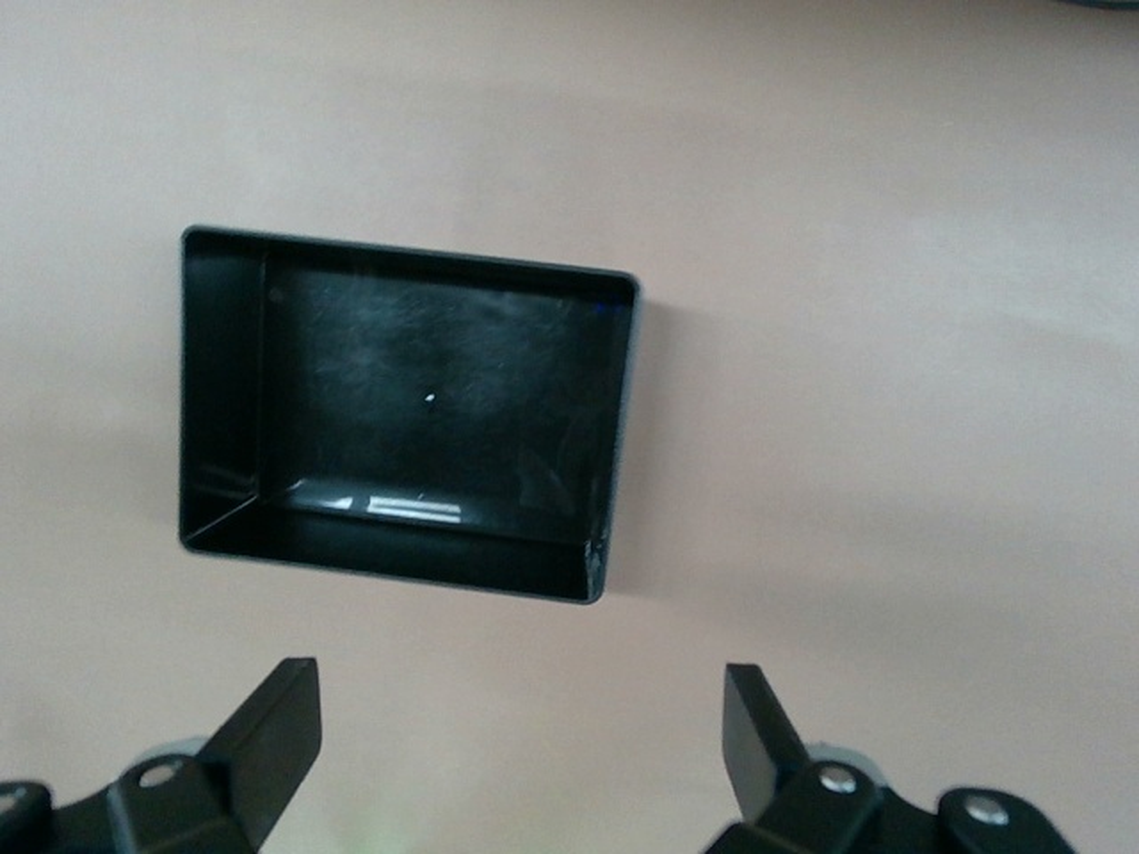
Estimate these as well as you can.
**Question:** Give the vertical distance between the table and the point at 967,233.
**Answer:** 0.000 m

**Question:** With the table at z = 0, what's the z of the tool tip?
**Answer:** 0.428 m

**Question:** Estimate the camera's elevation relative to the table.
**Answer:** 0.579 m

